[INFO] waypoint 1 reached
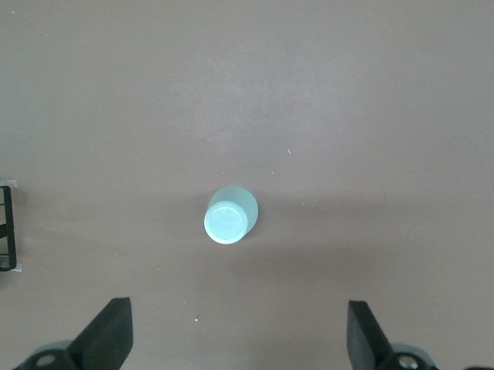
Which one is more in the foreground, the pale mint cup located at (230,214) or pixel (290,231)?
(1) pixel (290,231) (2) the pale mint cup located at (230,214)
(2) the pale mint cup located at (230,214)
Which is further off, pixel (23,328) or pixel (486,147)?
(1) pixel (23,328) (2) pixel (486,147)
(1) pixel (23,328)
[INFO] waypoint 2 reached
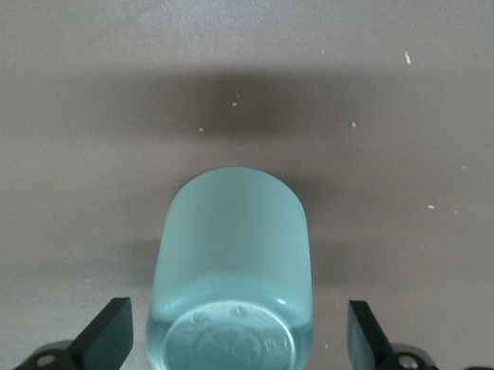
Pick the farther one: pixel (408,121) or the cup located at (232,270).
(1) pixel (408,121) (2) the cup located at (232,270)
(1) pixel (408,121)
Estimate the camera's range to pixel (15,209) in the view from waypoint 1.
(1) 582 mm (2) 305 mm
(1) 582 mm
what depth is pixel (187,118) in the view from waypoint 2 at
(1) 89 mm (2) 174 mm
(2) 174 mm
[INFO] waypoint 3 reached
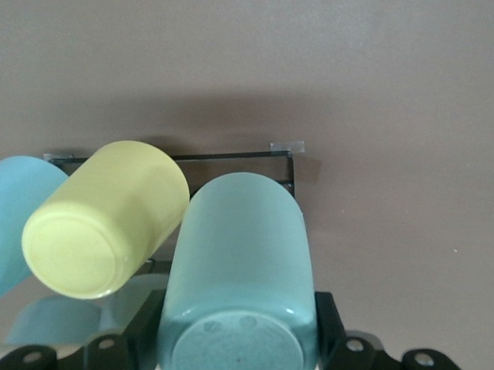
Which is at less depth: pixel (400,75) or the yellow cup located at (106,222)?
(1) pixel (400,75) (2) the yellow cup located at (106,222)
(2) the yellow cup located at (106,222)
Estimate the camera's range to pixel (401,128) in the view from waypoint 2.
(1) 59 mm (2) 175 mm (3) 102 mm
(2) 175 mm
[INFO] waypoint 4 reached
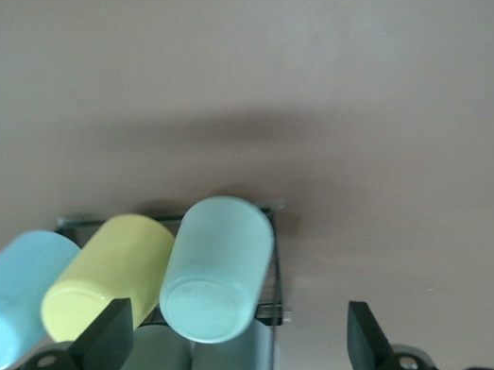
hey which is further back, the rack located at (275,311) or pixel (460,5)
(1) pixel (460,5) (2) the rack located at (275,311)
(2) the rack located at (275,311)
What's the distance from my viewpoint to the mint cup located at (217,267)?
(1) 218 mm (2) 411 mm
(1) 218 mm
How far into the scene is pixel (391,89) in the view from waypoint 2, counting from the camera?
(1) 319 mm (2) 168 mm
(2) 168 mm
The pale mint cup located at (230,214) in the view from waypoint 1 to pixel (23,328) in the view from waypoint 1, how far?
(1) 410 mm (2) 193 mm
(1) 410 mm
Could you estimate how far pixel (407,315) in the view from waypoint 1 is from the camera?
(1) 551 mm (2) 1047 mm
(1) 551 mm
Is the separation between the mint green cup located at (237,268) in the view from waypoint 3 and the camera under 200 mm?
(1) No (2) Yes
(2) Yes
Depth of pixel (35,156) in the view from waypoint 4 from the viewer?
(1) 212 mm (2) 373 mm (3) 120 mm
(2) 373 mm
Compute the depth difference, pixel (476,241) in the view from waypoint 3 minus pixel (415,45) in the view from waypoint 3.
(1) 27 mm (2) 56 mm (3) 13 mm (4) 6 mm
(2) 56 mm
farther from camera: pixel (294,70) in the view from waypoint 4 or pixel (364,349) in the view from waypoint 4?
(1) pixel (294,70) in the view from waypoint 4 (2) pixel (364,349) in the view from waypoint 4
(1) pixel (294,70) in the view from waypoint 4
